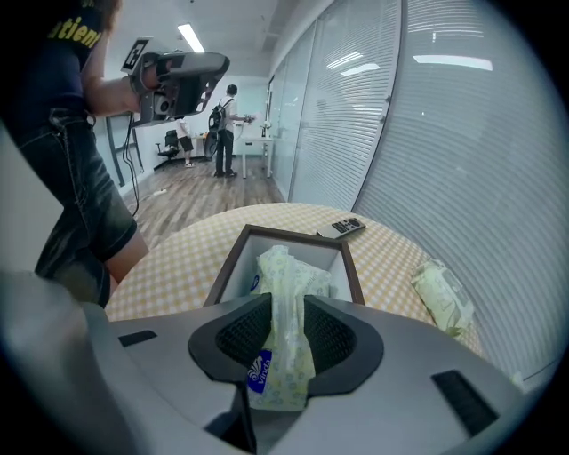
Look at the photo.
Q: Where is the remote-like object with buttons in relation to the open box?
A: It is on the table, next to the far right corner of the open box.
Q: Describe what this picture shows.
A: A gripper holds a tissue packet by an open box on a table with a checked cloth, in an office-like room with people standing around and blinds along the right side.
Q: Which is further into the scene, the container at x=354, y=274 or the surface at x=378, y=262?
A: the surface at x=378, y=262
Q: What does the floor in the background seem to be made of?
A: Wood or wood-look planks
